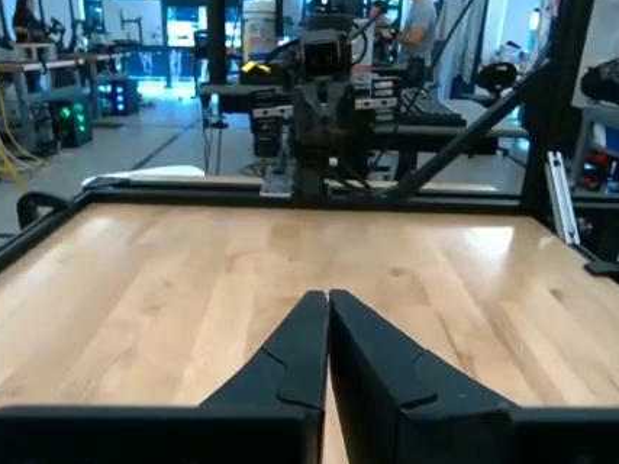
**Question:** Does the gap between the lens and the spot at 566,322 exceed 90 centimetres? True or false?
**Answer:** False

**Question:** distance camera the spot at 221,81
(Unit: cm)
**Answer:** 118.6

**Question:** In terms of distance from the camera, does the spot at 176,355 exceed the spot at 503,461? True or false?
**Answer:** True

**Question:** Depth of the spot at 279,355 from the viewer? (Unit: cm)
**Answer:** 7.3

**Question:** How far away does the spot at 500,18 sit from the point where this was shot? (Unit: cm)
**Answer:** 482.0

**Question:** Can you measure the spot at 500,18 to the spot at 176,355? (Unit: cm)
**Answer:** 536.8

